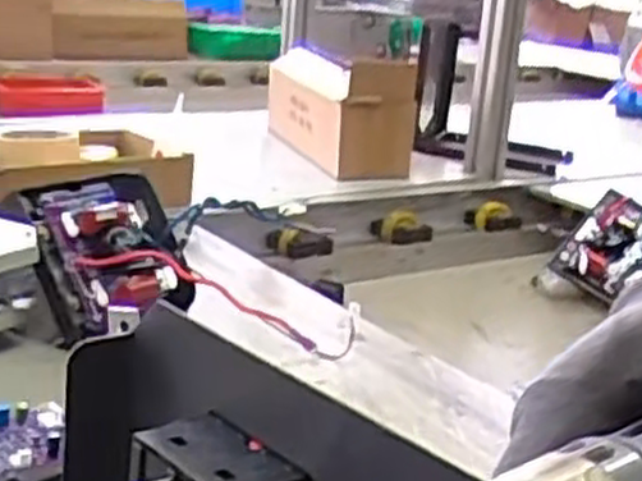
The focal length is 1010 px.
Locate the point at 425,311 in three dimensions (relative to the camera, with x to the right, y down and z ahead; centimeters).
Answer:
(12.1, 8.2, 116.9)

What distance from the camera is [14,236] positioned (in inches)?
26.77

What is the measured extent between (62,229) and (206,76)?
64.57 inches

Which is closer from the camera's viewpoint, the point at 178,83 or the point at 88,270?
the point at 88,270

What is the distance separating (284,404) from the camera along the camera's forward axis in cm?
17.2

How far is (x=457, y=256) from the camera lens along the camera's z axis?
4.037 ft

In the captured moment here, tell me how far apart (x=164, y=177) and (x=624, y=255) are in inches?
20.36

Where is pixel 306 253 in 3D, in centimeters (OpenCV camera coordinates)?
(-1.6, 1.5, 110.6)

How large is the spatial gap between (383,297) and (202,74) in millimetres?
1276

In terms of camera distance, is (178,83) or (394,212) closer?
(394,212)

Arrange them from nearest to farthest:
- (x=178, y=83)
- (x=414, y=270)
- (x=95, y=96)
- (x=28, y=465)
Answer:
(x=28, y=465)
(x=414, y=270)
(x=95, y=96)
(x=178, y=83)

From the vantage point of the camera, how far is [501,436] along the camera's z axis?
622 millimetres

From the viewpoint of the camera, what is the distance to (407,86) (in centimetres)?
126.5

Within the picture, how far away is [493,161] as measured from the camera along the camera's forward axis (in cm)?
138.1

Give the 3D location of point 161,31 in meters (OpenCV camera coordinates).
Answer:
(-0.387, -0.508, 2.467)

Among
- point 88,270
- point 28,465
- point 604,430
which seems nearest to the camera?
point 604,430

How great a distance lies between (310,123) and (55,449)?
92.5cm

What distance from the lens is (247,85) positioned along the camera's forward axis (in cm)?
239.5

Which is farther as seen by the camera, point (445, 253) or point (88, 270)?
point (445, 253)

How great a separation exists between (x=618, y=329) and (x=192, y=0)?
249.0 centimetres

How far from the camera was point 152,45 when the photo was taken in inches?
95.55

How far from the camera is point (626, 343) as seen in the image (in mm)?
316

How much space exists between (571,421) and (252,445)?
6.06 inches
